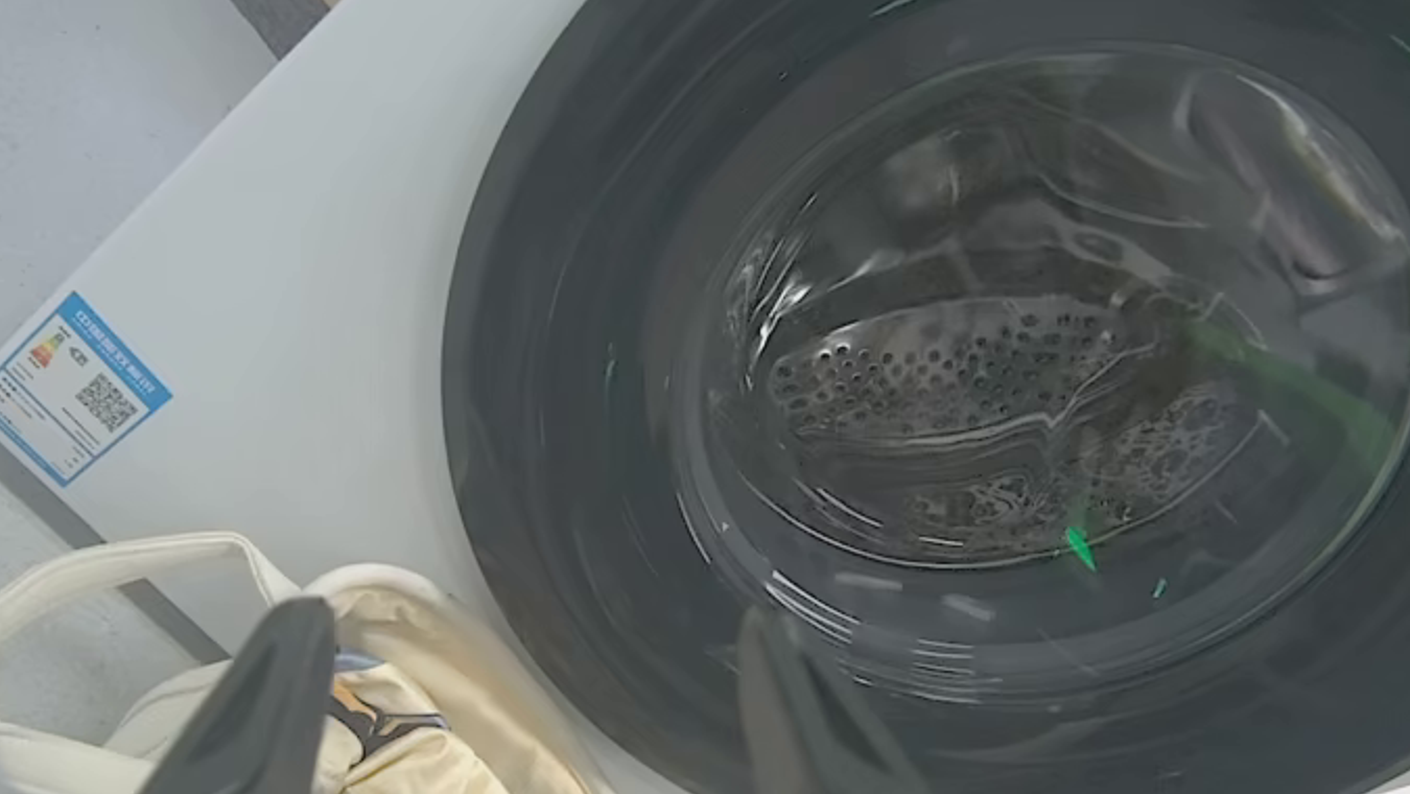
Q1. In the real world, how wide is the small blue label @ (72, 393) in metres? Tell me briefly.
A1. I'd say 0.067 metres.

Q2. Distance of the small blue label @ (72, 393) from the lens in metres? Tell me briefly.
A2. The small blue label @ (72, 393) sits about 0.547 metres away.

